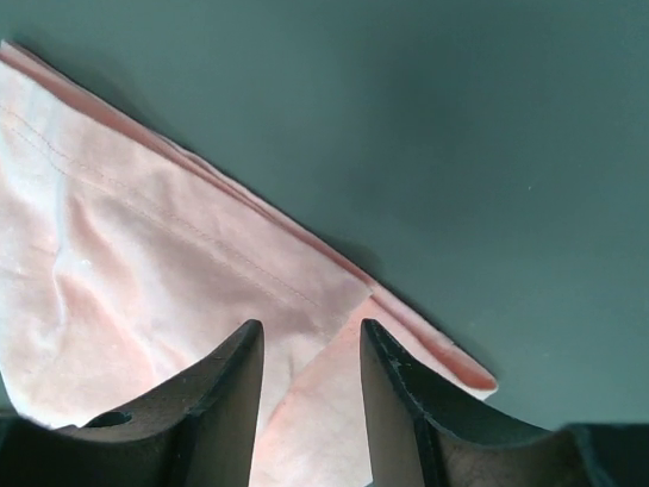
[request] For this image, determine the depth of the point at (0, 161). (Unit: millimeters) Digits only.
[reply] 213
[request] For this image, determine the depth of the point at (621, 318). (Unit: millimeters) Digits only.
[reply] 147
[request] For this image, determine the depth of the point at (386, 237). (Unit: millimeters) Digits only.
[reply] 172
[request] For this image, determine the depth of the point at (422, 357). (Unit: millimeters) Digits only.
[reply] 178
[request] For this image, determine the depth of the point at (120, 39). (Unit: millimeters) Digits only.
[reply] 191
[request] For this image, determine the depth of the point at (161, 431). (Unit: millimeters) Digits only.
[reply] 63
